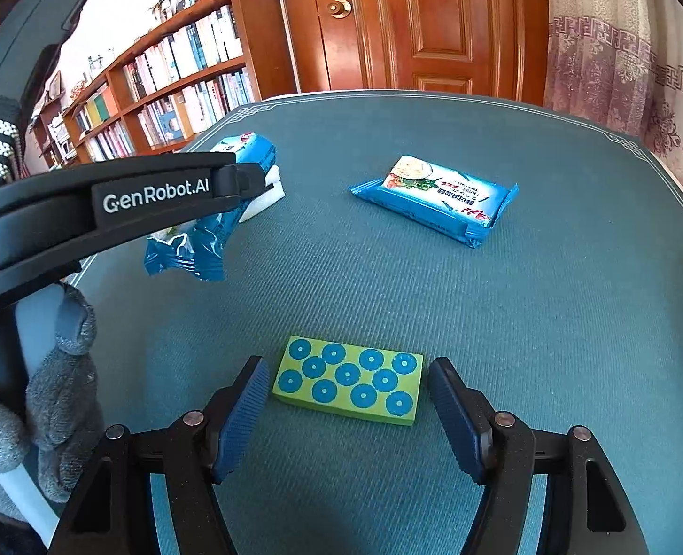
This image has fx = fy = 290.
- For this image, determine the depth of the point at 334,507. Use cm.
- Looks like 8.9 cm.
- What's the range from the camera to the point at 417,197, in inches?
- That's 6.7 in.
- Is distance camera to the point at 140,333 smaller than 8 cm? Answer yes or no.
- no
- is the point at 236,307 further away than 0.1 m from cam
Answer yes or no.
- yes
